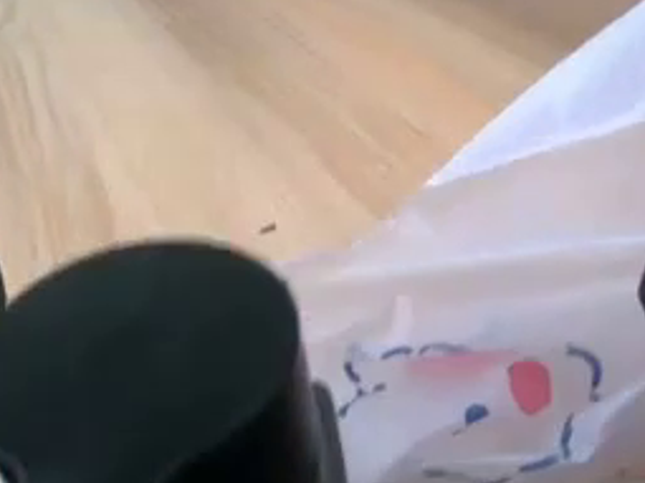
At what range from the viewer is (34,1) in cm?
60.2

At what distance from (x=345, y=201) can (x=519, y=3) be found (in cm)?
22.9

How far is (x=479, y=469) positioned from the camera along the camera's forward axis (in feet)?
0.545

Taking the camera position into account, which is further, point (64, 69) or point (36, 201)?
point (64, 69)

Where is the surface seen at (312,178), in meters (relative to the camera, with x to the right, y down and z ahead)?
(-0.005, -0.027, 0.365)

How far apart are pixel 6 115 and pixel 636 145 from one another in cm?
36.9

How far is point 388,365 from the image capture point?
172mm

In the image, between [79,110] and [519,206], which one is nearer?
[519,206]

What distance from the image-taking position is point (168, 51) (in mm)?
498

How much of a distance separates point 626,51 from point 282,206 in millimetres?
190

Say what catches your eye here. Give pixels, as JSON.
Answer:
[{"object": "black cap", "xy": [155, 451]}]

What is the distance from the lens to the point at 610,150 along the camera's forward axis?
0.173m

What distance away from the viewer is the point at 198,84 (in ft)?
1.498

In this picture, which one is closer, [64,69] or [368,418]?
[368,418]

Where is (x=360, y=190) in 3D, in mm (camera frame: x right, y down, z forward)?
(15, -20, 354)

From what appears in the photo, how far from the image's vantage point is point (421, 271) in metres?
0.177

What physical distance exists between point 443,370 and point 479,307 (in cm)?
1.5

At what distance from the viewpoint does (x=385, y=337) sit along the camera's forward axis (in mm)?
175
